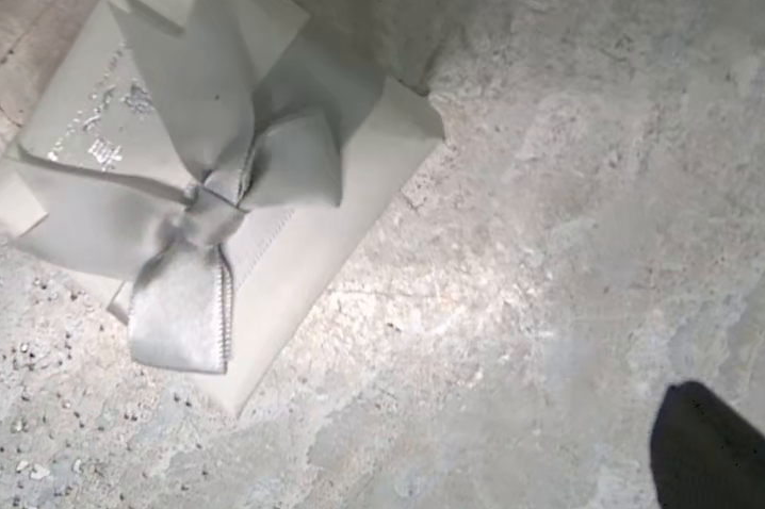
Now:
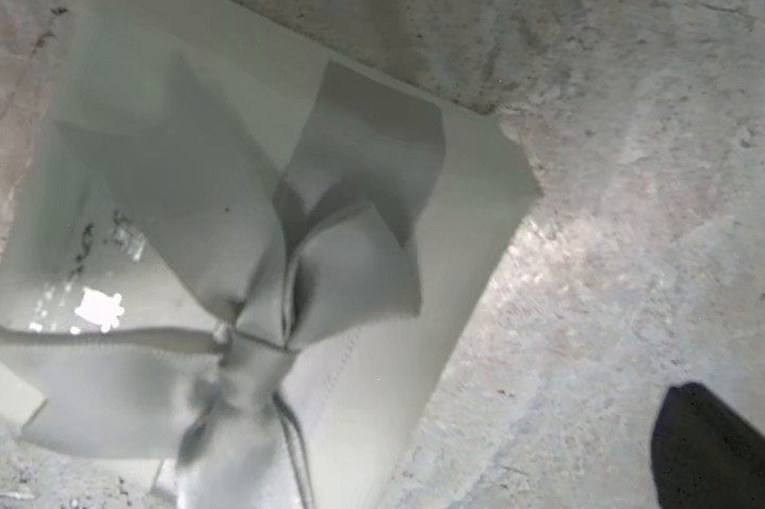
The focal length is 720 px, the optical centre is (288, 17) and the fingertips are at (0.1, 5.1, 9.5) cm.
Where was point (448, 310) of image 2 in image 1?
[359, 211]
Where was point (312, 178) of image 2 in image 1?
[283, 89]
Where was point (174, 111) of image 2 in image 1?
[196, 17]
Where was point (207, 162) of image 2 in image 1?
[211, 58]
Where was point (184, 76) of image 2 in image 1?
out of view
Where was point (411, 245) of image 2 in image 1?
[342, 155]
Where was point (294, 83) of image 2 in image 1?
[285, 19]
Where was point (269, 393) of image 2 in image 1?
[216, 242]
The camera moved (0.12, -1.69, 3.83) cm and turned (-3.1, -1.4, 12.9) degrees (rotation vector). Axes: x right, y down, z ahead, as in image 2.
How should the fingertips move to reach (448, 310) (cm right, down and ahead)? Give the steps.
In image 1: (359, 211)
Lens distortion: small
With the camera's turn undone = (359, 211) rotated by (3.1, 1.4, -12.9) degrees = (413, 148)
Parallax in y = 148 − 310 = -162 px
Pixels from centre = 148 − 17 = 131 px
Depth = (focal length × move down − pixels from centre × move ahead) / parallax = (720 × (-1.69) − 131 × 3.83) / (-162) = (-1216.8 − 501.73) / (-162) = -1718.53 / (-162) = 10.6 cm
Right of the camera ≈ 2.3 cm
Down from the camera ≈ 4.0 cm
From the fingertips = (right, down, depth) − fingertips = (2.3, 4.0, 10.6) − (0.1, 5.1, 9.5) = (2.2, -1.1, 1.1) cm
Is that point where the fingertips would close? maybe
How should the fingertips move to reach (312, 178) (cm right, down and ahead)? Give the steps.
In image 1: (283, 89)
Lens distortion: small
With the camera's turn undone = (283, 89) rotated by (3.1, 1.4, -12.9) degrees = (312, 48)
Parallax in y = 48 − 178 = -130 px
Pixels from centre = 48 − 17 = 31 px
Depth = (focal length × move down − pixels from centre × move ahead) / parallax = (720 × (-1.69) − 31 × 3.83) / (-130) = (-1216.8 − 118.73) / (-130) = -1335.53 / (-130) = 10.3 cm
Right of the camera = (x − centre x) × depth / focal length = (312 − 288) × 10.3 / 720 = 0.3 cm
Down from the camera = (y − centre y) × depth / focal length = (178 − 17) × 10.3 / 720 = 2.3 cm
From the fingertips = (right, down, depth) − fingertips = (0.3, 2.3, 10.3) − (0.1, 5.1, 9.5) = (0.2, -2.8, 0.8) cm
Is that point where the fingertips would close? no
